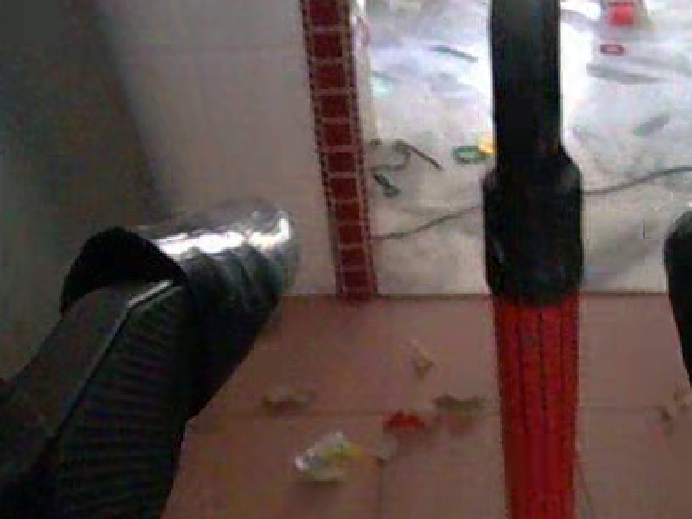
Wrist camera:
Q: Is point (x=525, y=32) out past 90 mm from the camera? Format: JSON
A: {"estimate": true}
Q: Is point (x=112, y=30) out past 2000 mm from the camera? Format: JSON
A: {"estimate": false}
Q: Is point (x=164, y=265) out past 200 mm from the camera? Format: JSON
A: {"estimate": false}
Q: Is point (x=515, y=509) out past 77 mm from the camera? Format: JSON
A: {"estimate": true}
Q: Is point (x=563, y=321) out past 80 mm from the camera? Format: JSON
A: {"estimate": true}
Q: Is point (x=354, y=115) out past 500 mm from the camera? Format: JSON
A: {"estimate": true}
